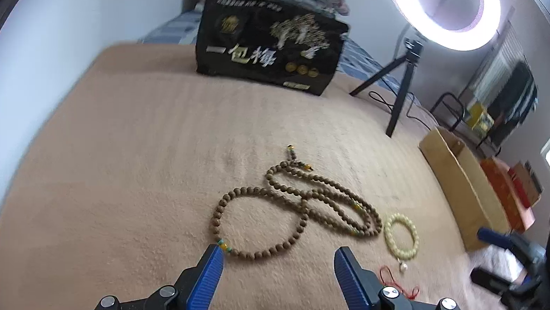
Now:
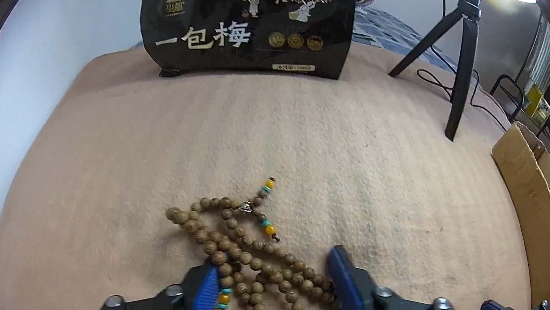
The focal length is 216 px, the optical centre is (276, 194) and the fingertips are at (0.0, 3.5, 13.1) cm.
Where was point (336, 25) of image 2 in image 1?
[327, 63]
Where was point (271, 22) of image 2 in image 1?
[289, 55]
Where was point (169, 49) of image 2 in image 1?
[214, 56]
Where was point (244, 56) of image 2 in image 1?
[267, 73]
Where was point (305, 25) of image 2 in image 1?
[309, 60]
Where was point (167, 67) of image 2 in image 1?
[204, 68]
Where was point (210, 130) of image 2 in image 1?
[259, 118]
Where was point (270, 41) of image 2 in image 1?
[286, 67]
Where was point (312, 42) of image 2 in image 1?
[312, 72]
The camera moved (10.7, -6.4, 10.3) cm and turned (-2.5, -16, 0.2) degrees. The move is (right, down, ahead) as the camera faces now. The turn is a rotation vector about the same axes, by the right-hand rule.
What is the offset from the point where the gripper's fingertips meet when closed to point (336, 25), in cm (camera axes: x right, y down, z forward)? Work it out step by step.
Match in image 1: (327, 63)
Lens distortion: noticeable, but triangulation still works here
Without the rotation = (327, 63) rotated by (2.5, 16, -0.2) degrees = (399, 33)
Parallax in x = 399 − 336 = 63 px
Pixels from centre = 399 − 276 = 123 px
Depth = (focal length × move right − pixels from centre × move ahead) ÷ parallax = (216 × 10.7 − 123 × 10.3) ÷ 63 = (2311.2 − 1266.9) ÷ 63 = 1044.3 ÷ 63 = 16.6 cm
Right of the camera ≈ 6.1 cm
Down from the camera ≈ -17.3 cm
Offset = (right, down, depth) − fingertips = (6.1, -17.3, 16.6) − (0.0, 3.5, 13.1) = (6.1, -20.8, 3.5) cm
If I closed now, would that point be between the fingertips? no
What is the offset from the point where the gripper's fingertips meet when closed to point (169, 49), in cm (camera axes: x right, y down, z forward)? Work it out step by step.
Match in image 1: (214, 56)
Lens distortion: too large to triangulate
Depth by eye ≈ 18.5 cm
Right of the camera ≈ -12.3 cm
Down from the camera ≈ -16.7 cm
Offset = (right, down, depth) − fingertips = (-12.3, -16.7, 18.5) − (0.0, 3.5, 13.1) = (-12.3, -20.2, 5.4) cm
If I closed now, would that point be between the fingertips? no
